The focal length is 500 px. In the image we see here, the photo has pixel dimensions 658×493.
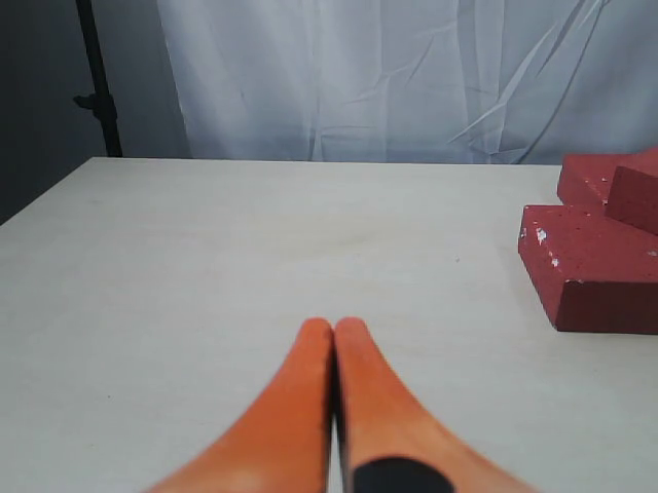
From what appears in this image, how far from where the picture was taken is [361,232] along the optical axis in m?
0.527

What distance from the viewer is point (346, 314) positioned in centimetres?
41.3

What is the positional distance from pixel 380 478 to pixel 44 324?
427 mm

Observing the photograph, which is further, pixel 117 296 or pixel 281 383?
pixel 117 296

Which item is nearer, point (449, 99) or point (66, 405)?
point (66, 405)

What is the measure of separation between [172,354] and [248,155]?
423 millimetres

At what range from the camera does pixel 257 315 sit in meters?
0.416

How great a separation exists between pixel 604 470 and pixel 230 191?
1.526ft

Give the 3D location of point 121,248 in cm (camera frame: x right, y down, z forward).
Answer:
(-20.7, 2.4, 51.1)

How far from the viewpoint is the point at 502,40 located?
2.097 feet

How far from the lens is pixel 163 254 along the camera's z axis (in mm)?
498

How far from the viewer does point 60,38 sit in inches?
28.61

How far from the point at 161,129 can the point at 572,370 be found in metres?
0.635

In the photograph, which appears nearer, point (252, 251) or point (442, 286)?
point (442, 286)

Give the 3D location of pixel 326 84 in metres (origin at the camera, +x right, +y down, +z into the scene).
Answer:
(-0.002, -0.189, 0.688)

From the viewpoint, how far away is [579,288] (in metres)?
0.371

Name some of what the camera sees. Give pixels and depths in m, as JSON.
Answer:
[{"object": "dark stand", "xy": [98, 82], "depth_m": 0.713}]

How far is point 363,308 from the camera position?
1.379ft
